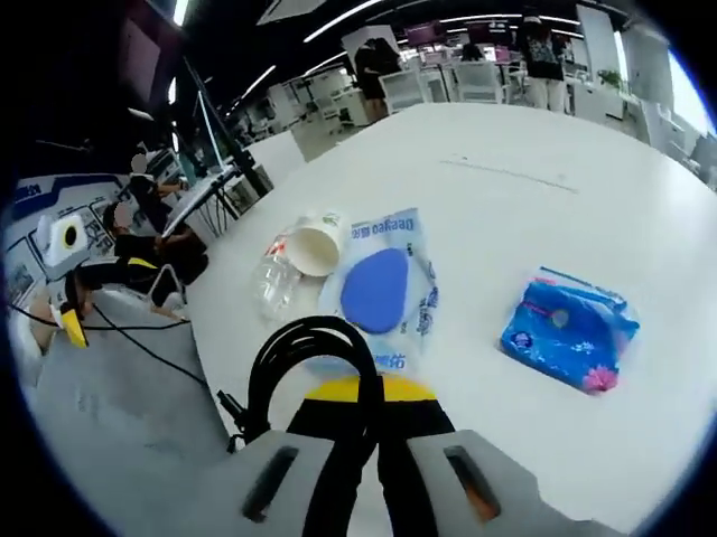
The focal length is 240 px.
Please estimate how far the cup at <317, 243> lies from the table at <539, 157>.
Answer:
18.0in
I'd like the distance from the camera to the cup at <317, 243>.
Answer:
10.8in
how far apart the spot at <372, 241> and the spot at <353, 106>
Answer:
171.7in
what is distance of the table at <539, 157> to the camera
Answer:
13.6in
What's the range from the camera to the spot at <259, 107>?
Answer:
163.1in
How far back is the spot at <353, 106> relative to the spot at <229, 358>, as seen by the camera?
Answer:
127.1in
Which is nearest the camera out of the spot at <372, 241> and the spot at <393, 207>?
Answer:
The spot at <372, 241>
